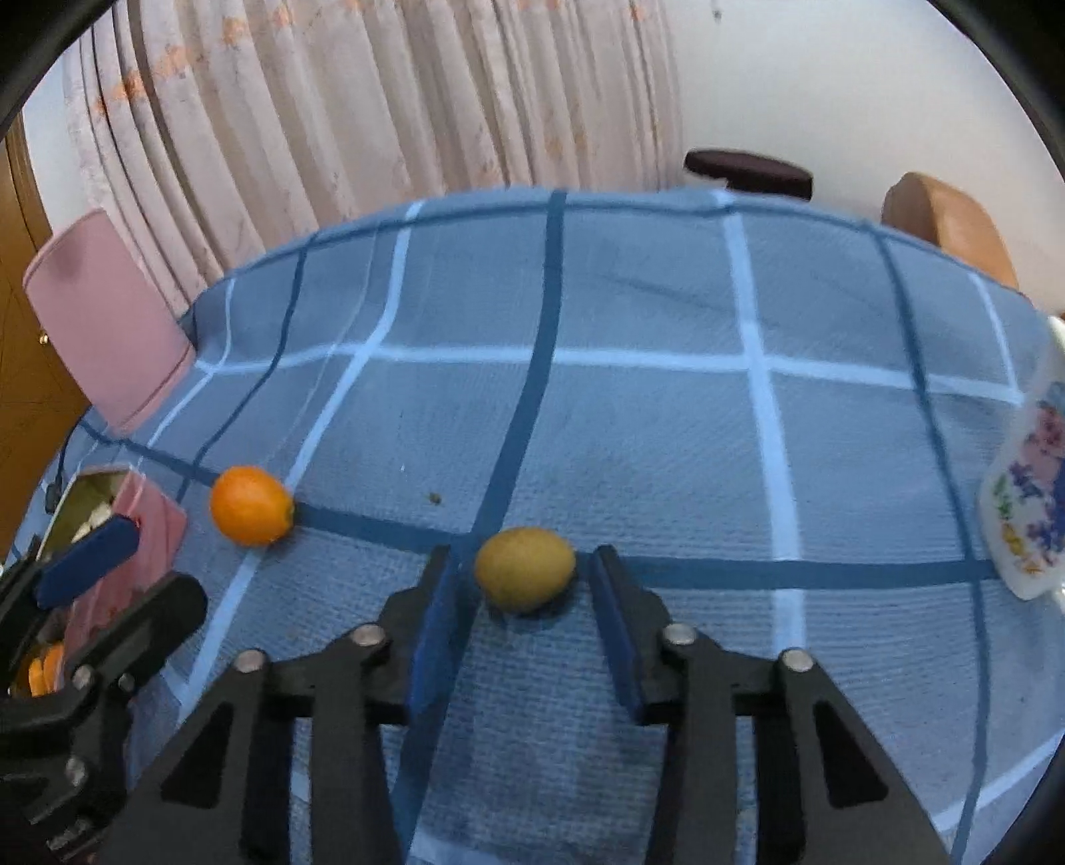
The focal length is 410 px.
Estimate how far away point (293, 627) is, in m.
0.129
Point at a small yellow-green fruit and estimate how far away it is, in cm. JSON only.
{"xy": [523, 569], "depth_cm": 11.0}
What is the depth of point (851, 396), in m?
0.142
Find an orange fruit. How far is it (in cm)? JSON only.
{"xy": [253, 509], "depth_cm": 14.1}
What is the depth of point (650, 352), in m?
0.182
